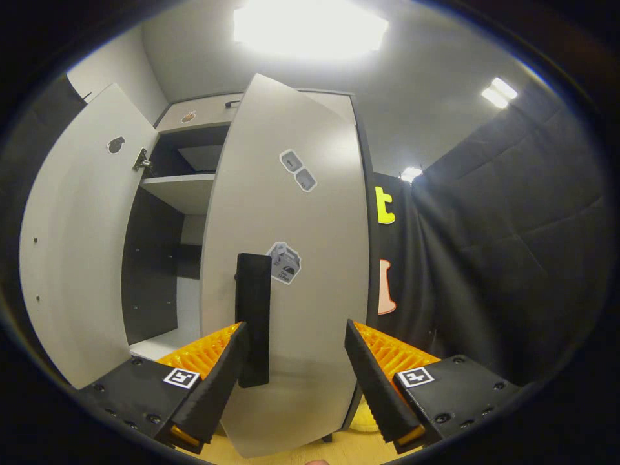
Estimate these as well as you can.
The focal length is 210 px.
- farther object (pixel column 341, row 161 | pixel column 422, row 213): pixel column 422, row 213
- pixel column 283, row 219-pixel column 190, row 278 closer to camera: pixel column 283, row 219
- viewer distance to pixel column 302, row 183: 27.5 cm
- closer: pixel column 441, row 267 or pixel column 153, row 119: pixel column 153, row 119
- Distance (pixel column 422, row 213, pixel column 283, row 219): 108.1 cm
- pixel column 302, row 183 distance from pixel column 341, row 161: 10.2 cm
